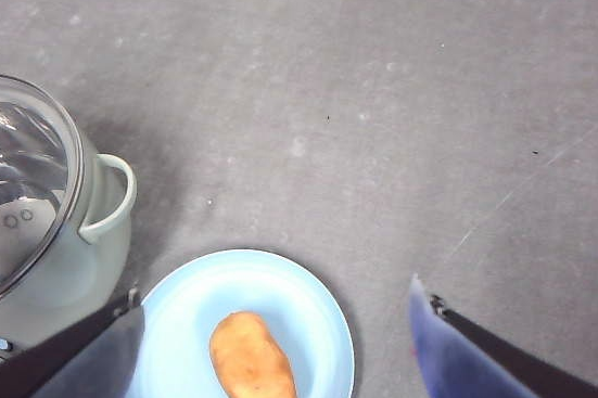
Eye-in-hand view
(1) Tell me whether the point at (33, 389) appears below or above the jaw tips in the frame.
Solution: below
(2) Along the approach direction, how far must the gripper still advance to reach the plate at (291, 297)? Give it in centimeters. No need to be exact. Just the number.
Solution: 28
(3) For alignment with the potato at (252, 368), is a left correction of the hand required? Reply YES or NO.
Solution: YES
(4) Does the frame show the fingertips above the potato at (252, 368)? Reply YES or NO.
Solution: YES
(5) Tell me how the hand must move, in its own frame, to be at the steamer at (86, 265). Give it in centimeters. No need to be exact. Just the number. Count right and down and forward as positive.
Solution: -15, 11, 23
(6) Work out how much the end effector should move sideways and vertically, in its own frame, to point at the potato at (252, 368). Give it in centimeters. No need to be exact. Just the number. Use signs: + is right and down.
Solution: -2, 18
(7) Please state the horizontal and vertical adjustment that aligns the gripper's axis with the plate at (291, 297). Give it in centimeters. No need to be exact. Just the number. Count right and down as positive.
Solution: 1, 17
